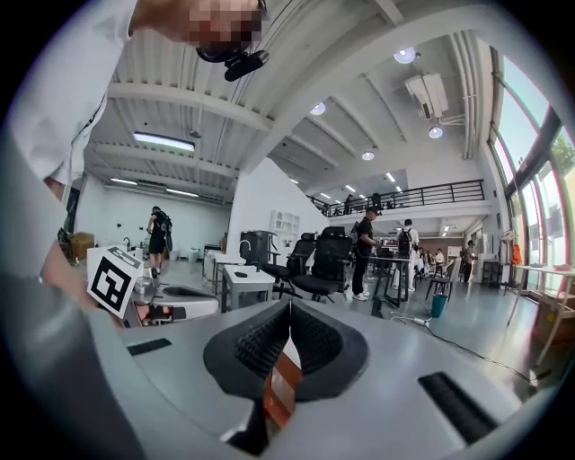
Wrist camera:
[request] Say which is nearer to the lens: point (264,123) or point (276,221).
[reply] point (264,123)
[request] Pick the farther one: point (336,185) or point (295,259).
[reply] point (336,185)
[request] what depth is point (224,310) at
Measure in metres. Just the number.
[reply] 1.59
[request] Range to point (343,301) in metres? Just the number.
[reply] 2.14
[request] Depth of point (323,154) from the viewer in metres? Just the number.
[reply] 6.92
